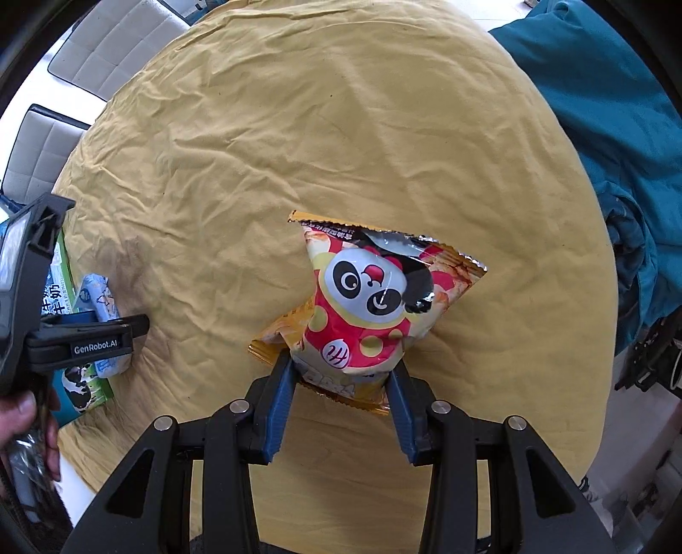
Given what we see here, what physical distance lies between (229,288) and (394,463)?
0.166m

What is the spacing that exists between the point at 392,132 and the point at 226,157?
0.104 m

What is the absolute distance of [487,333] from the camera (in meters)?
0.124

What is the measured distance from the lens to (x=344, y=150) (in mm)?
130

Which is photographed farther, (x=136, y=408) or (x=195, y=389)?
(x=136, y=408)

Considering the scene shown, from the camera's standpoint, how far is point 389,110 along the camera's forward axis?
0.117 meters

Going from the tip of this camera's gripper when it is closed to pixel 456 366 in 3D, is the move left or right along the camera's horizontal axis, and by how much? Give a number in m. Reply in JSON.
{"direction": "right", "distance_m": 0.065}

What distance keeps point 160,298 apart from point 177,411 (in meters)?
0.103

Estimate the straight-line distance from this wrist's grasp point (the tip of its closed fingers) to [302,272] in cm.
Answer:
5.2

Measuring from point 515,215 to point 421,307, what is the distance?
8.1 cm

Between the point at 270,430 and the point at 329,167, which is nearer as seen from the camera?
the point at 270,430

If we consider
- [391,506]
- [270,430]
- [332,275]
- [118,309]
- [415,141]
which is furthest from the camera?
[118,309]

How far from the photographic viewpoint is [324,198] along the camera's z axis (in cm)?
13.7

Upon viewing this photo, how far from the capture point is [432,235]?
0.408ft

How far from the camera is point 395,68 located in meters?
0.109

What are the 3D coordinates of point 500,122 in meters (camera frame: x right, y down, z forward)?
(0.089, -0.091, 0.102)

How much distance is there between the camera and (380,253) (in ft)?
0.299

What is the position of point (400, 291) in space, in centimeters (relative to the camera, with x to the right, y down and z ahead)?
(2.1, 0.1, 8.9)

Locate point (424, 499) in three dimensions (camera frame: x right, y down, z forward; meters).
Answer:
(0.072, 0.175, 0.158)

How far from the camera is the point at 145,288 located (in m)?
0.175

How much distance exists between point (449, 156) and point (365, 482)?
8.94 inches

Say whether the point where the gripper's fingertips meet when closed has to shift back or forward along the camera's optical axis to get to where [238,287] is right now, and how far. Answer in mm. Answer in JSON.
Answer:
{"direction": "forward", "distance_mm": 25}

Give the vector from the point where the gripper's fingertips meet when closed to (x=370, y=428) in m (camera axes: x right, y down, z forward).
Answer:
(0.020, 0.053, 0.024)

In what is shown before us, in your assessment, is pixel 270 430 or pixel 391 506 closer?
pixel 270 430

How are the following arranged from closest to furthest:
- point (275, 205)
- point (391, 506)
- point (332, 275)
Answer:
1. point (332, 275)
2. point (275, 205)
3. point (391, 506)

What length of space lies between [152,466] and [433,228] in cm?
14.7

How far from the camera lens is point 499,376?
127 millimetres
